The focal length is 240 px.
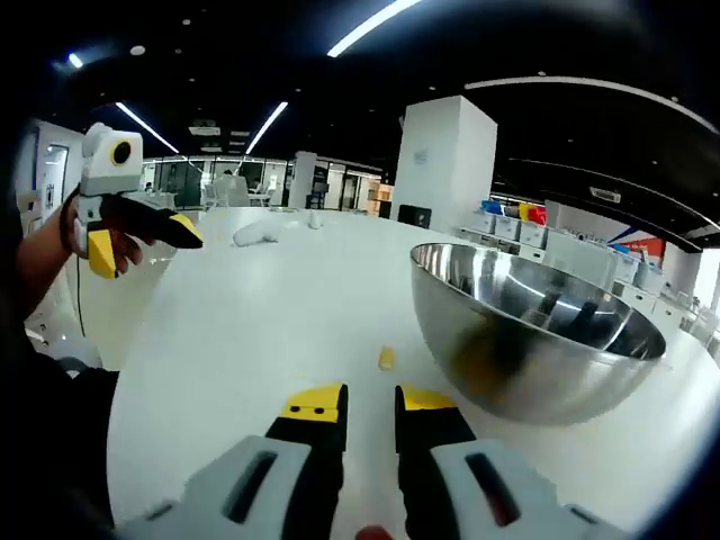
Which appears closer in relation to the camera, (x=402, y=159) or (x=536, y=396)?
(x=536, y=396)

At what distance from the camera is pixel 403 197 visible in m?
3.336

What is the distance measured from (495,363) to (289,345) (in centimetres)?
15.5

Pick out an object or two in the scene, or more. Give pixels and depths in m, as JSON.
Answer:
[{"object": "white pillar", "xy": [450, 158], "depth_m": 2.638}, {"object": "stainless steel bowl", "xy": [529, 338], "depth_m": 0.063}]

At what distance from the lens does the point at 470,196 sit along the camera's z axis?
2949 millimetres

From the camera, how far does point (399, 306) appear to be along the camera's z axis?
28.5 centimetres

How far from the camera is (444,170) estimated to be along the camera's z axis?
272.6 centimetres

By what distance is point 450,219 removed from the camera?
2.826 metres

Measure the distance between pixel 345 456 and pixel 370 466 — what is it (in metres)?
0.014

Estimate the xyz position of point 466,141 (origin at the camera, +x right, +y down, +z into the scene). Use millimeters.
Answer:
(1247, -1713, 2610)

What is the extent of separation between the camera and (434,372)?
6.71 inches

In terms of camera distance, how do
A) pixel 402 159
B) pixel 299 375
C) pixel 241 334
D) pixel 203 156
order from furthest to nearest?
pixel 203 156
pixel 402 159
pixel 241 334
pixel 299 375

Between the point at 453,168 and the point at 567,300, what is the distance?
9.569 feet

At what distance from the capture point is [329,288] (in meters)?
0.308

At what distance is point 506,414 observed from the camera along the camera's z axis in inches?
3.09

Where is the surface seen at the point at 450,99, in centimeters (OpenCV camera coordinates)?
(106.8, -232.5, 246.5)

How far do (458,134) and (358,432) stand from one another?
10.479 ft

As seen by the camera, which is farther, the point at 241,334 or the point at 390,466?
the point at 241,334
